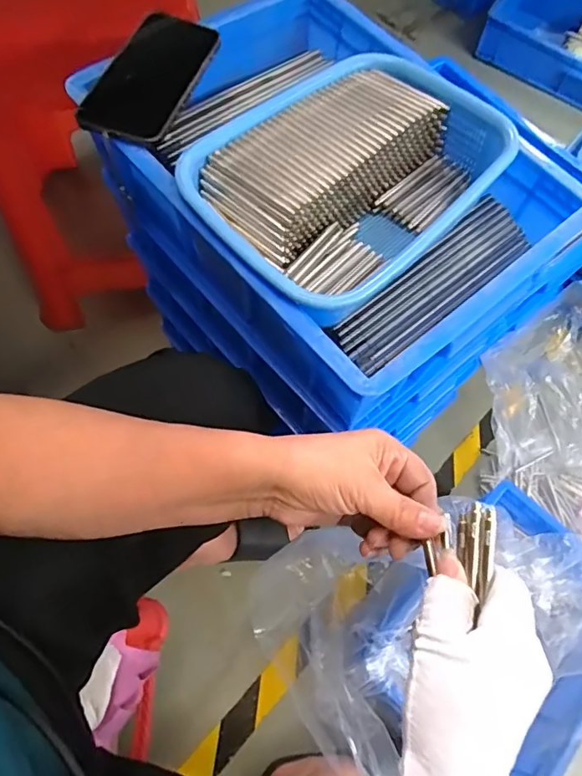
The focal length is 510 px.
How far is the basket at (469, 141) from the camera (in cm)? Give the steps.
Edges: (439, 74), (248, 265)
Actual size ≈ 25.5 cm
Apparent size = √((439 - 248)² + (265 - 74)²) = 270 px
Distance = focal length · actual size / apparent size = 510 · 25.5 / 270 = 48.2 cm
